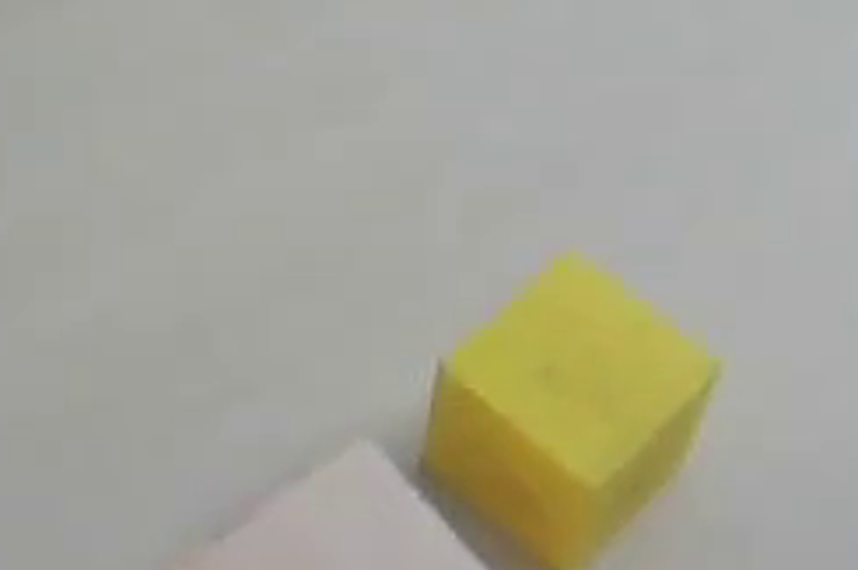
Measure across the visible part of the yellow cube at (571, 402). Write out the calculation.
Physical size ≈ 8.1 cm
Edge pixels: (484, 512), (646, 310)
Size in pixels = sqrt((646 - 484)^2 + (512 - 310)^2) = 259 px
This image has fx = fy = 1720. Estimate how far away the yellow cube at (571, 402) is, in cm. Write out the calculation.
Distance = focal length * physical size / size in pixels = 1720 * 8.1 / 259 = 53.8 cm
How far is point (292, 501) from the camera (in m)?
0.465
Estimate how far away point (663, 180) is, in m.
0.626
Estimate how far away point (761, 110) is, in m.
0.644
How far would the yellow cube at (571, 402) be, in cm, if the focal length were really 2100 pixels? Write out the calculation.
Distance = focal length * physical size / size in pixels = 2100 * 8.1 / 259 = 65.7 cm
